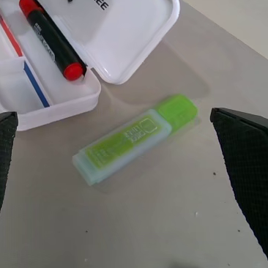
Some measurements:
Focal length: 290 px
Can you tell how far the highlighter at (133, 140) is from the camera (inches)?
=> About 8.3 inches.
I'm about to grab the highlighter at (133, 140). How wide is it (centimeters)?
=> About 2.4 centimeters.
